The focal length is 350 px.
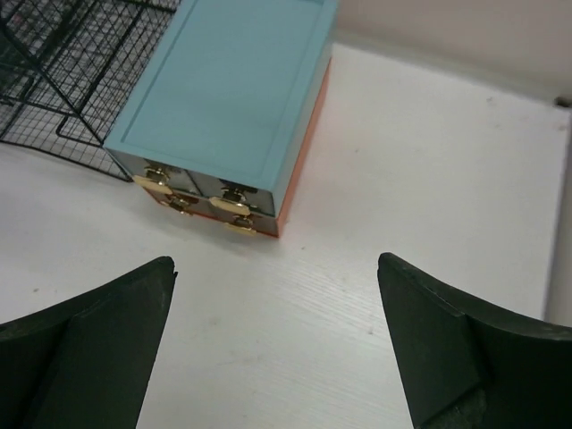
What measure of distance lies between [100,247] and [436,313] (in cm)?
44.1

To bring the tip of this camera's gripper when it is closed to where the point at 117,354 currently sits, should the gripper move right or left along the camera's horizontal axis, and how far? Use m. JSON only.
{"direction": "left", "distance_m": 0.044}

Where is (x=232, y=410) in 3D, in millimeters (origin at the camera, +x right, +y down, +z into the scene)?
(-59, 206, 374)

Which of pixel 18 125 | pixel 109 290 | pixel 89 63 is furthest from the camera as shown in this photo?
pixel 89 63

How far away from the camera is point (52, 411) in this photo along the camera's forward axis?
0.241ft

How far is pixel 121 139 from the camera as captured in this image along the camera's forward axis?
12.53 inches

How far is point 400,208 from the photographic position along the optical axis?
0.448m

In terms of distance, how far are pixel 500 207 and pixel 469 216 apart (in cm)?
4.4

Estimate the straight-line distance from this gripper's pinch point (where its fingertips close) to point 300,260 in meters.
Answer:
0.282

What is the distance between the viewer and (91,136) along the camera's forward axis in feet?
1.611

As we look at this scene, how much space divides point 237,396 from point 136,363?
0.304 m

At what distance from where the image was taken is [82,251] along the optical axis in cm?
43.6

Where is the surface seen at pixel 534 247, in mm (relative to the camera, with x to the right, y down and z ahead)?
(301, 37, 427)

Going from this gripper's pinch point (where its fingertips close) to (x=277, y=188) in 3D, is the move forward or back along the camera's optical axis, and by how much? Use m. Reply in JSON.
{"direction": "forward", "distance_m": 0.165}

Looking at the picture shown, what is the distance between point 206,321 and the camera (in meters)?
0.406

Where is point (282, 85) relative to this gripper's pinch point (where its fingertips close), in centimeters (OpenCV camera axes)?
(0.0, -14.5, 18.8)

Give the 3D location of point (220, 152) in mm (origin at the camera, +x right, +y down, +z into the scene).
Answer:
(-60, -57, 314)

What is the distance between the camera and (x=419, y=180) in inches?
18.15

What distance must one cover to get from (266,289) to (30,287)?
0.286 m

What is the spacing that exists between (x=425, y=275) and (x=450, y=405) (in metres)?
0.040

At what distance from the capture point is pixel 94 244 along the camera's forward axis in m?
0.439

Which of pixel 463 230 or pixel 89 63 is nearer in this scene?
pixel 463 230

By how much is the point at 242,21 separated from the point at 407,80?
0.885 feet

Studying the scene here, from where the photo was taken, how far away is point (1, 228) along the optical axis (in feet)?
1.469

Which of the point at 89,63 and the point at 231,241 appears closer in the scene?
the point at 231,241

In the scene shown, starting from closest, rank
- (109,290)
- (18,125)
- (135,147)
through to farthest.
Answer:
(109,290)
(135,147)
(18,125)

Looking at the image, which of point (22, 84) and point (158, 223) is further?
point (22, 84)
